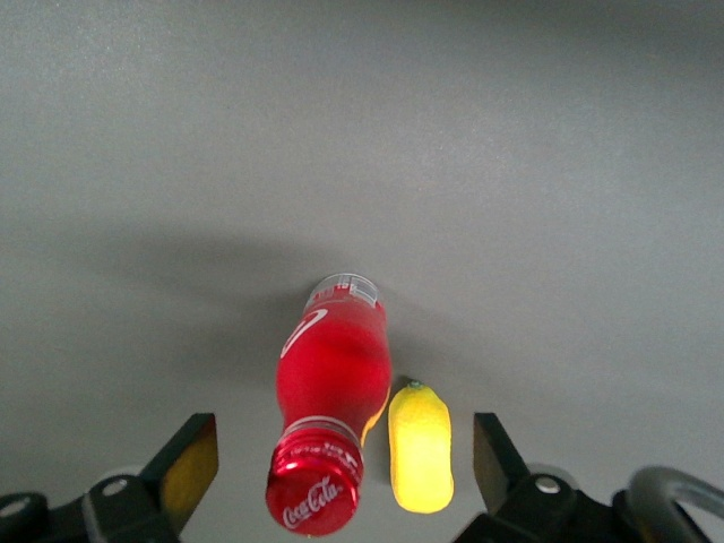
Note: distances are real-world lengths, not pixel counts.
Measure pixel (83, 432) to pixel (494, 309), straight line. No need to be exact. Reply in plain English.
The distance is about 30 centimeters.
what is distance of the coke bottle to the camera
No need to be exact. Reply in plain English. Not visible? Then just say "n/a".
About 15 centimeters from the camera.
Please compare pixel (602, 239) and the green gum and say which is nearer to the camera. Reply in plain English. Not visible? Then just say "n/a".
n/a
